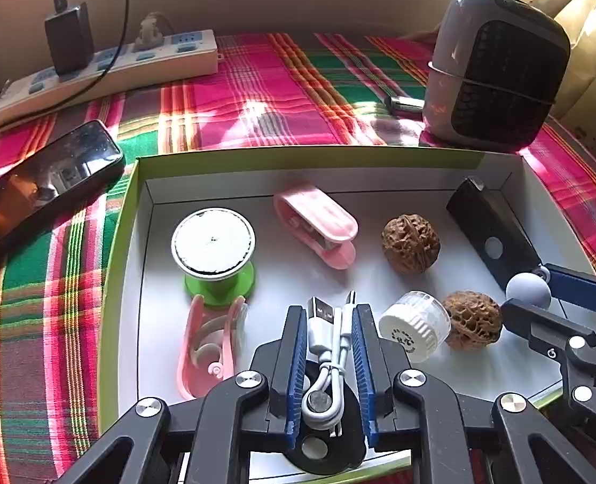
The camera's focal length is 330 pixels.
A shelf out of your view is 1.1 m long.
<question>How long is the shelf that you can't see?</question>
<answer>The shelf is 1.1 m long.</answer>
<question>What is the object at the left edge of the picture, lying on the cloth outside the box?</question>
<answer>A black smartphone</answer>
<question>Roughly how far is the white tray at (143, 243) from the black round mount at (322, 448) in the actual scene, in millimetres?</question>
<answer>125 millimeters</answer>
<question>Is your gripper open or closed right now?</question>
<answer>Slightly open</answer>
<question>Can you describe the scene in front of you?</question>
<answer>A shallow white box with a green rim sits on a brightly coloured plaid cloth, holding two walnuts, pink clips, a bundled white cable and a few other small items. Around it are a phone, a power strip and a dark rounded device, and my black gripper reaches in from the bottom of the view.</answer>
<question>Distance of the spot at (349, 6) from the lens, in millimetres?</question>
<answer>380 millimeters</answer>
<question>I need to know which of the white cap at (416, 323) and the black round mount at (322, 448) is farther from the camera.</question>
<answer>the white cap</answer>
